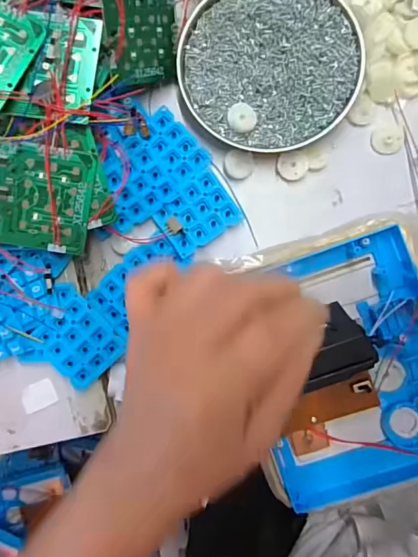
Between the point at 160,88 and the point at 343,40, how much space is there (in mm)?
145

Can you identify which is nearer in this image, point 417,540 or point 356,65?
point 417,540

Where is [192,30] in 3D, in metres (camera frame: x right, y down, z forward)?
(-0.013, -0.195, 0.318)

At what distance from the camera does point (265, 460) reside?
12.47 inches

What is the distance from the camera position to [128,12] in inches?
10.95

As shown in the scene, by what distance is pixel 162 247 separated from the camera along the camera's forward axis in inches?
13.46

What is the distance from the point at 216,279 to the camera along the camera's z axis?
8.17 inches

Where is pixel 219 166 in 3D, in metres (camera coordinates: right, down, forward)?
(0.008, -0.091, 0.340)

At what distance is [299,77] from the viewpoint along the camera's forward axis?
32.3 centimetres

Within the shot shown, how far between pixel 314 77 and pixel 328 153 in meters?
0.059

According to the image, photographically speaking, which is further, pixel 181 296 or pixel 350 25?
pixel 350 25

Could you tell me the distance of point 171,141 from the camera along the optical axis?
33.5 centimetres

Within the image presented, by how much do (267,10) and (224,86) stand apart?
6.4cm

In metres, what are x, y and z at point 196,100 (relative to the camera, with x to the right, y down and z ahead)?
(-0.010, -0.140, 0.323)

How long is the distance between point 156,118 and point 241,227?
0.113 metres

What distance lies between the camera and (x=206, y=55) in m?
0.325

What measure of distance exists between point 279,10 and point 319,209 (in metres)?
0.157

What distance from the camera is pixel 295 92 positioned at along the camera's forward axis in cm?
32.6

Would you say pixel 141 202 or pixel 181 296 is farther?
pixel 141 202

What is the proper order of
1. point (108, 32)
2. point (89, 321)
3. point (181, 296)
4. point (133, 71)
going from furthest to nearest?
point (89, 321), point (133, 71), point (108, 32), point (181, 296)

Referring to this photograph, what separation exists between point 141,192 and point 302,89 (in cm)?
14.7

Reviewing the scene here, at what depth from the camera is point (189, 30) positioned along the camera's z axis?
31.7cm

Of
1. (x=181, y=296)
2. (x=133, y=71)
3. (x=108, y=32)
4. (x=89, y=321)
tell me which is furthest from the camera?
(x=89, y=321)
